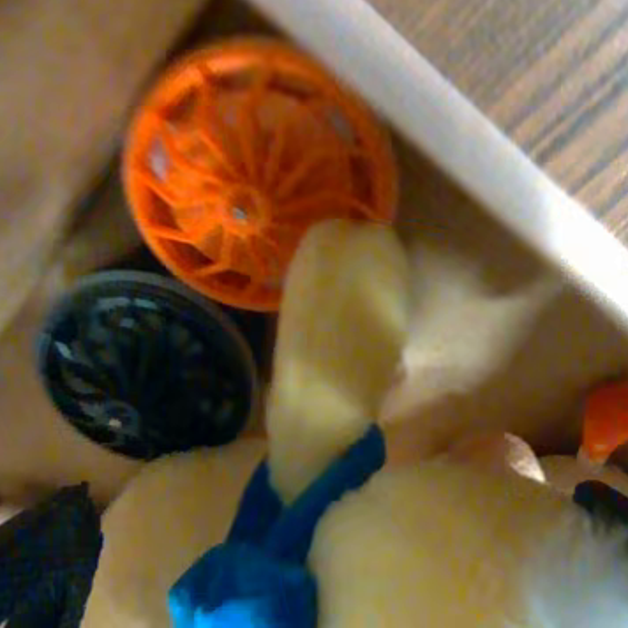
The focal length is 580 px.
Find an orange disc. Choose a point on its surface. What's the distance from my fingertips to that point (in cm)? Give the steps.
Where the fingertips would meet: at (331, 514), depth ≈ 9.5 cm
Orange disc: at (258, 154), depth ≈ 10.7 cm
Ahead = object depth - fingertip depth = 10.7 - 9.5 = 1.2 cm
Right of the fingertips ≈ -1.4 cm
Down from the fingertips ≈ -6.3 cm
Straight-line distance = √(ahead² + right² + down²) = √(1.2² + (-1.4)² + (-6.3)²) = 6.6 cm
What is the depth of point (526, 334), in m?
0.145
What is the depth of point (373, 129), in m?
0.106
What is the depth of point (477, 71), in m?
0.118
